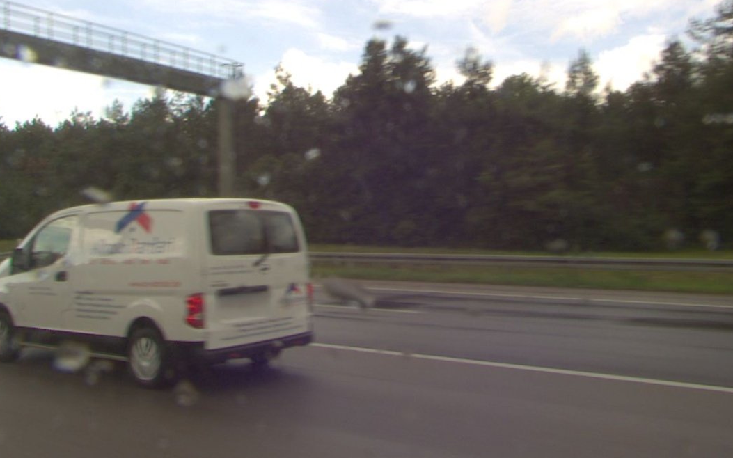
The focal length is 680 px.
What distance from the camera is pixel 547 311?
12980 millimetres

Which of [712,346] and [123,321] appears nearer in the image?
[123,321]

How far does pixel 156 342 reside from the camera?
21.8 ft

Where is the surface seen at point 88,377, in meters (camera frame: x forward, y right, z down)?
(7.38, -2.92, 1.51)

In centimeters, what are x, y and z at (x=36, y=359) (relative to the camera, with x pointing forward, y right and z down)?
(810, -379, 144)

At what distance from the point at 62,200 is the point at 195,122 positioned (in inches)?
487

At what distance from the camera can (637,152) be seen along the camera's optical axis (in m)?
38.3

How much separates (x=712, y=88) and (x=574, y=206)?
392 inches

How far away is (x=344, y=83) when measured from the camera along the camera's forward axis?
3605 centimetres

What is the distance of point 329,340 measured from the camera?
634 centimetres

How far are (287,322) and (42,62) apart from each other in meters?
23.0

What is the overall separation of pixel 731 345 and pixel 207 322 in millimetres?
6799

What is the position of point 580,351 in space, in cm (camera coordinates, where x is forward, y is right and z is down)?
(863, 275, 151)

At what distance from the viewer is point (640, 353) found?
837cm

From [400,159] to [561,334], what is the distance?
25494 mm

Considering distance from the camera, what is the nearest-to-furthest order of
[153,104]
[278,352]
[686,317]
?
[278,352]
[686,317]
[153,104]

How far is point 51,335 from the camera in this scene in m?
7.59

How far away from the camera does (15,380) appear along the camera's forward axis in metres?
7.37

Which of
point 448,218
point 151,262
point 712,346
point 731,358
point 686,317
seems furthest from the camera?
point 448,218

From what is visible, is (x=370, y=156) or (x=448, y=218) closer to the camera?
(x=448, y=218)

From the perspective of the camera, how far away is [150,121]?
49.5m

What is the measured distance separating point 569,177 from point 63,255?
25471mm
